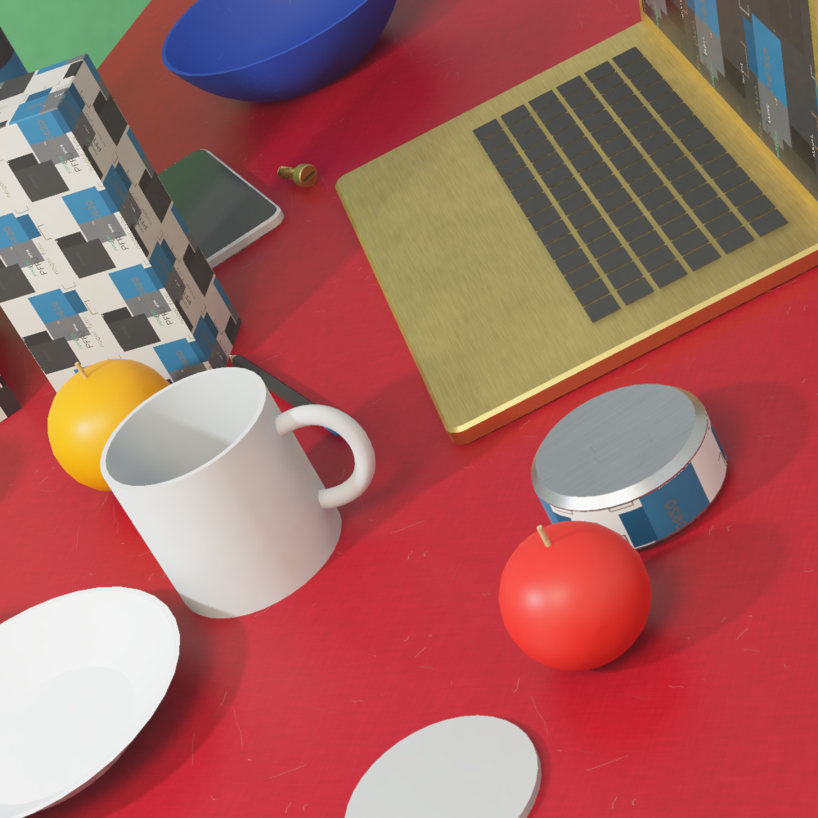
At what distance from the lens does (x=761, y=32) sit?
114.1 cm

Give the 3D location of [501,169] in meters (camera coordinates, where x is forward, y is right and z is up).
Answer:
(1.310, 0.054, 0.140)

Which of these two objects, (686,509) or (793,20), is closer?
(686,509)

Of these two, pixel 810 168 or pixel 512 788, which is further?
pixel 810 168

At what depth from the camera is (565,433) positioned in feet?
3.39

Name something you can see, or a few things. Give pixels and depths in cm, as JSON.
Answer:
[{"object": "box", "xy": [97, 238], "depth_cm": 123.0}, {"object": "bolt", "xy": [300, 174], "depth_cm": 142.0}]

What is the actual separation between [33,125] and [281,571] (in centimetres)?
28.8

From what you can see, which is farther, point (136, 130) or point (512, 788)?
point (136, 130)

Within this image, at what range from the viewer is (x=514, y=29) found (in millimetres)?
1485

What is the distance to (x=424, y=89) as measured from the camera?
1471mm

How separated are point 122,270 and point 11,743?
28.8cm

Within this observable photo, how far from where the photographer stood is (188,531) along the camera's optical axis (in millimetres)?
1063

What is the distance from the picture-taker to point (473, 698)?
97.0 centimetres

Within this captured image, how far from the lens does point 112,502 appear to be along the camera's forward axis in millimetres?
1228

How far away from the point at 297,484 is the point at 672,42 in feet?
1.34

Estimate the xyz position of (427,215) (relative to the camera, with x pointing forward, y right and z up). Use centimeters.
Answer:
(130.7, 1.1, 11.3)

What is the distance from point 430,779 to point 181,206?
62.6 centimetres

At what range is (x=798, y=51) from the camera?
3.572 feet
